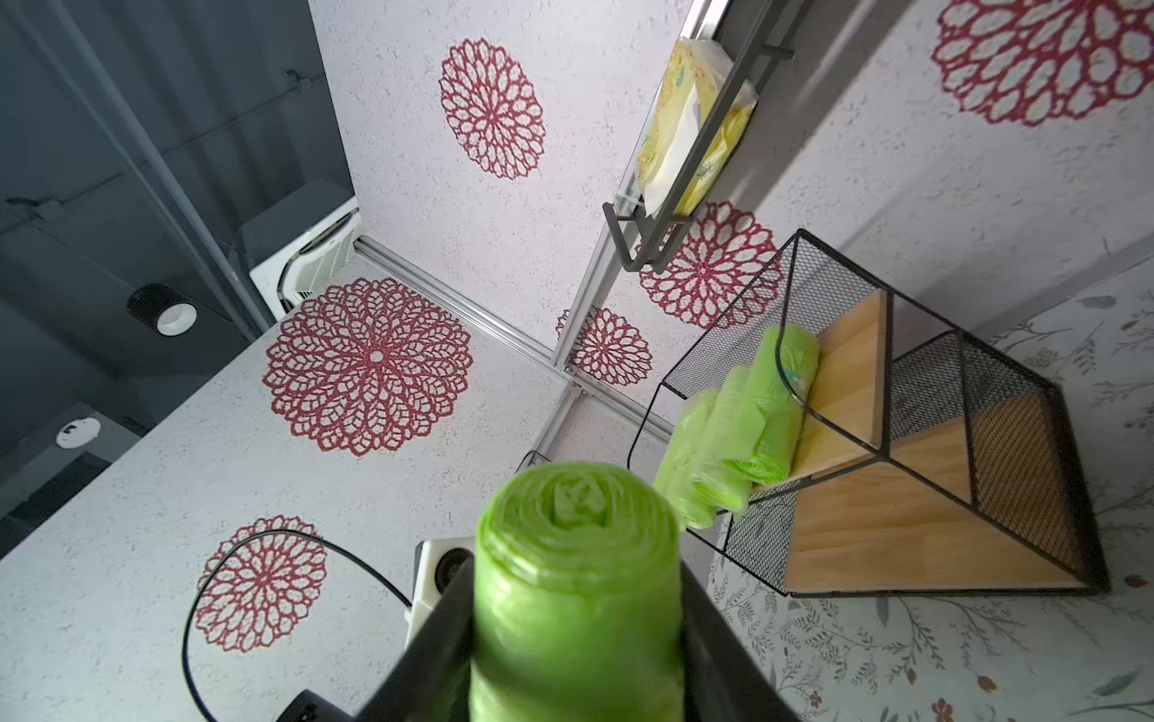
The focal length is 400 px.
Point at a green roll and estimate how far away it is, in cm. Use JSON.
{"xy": [579, 558], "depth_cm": 7.0}
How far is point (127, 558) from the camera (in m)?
0.59
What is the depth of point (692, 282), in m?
0.62
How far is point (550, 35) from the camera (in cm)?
46.8
